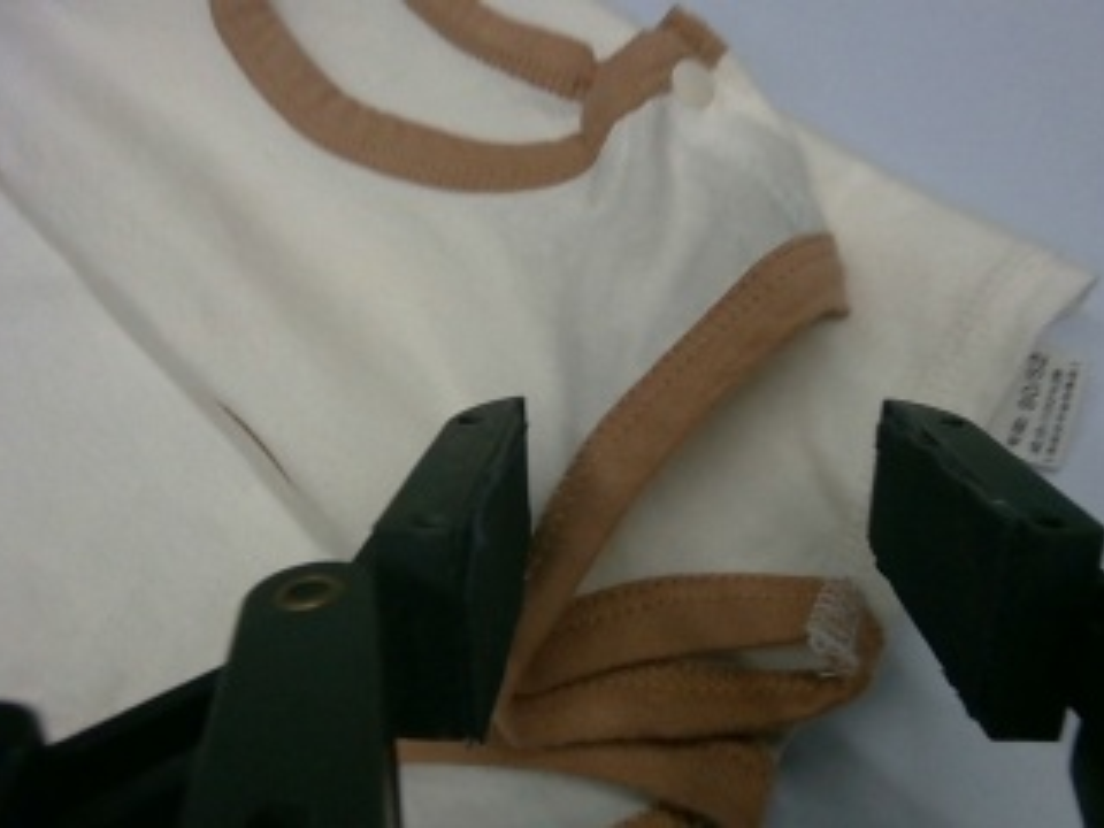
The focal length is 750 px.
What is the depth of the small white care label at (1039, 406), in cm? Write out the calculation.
Real span ~ 1.2 cm
Opposite edges: (1010, 397), (1075, 418)
Span in pixels = sqrt((1075 - 1010)**2 + (418 - 397)**2) = 68 px
Depth = focal length * real span / span in pixels = 750 * 1.2 / 68 = 13.2 cm
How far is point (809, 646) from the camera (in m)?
0.106
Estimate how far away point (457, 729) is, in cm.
6.7
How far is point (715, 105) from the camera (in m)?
0.147
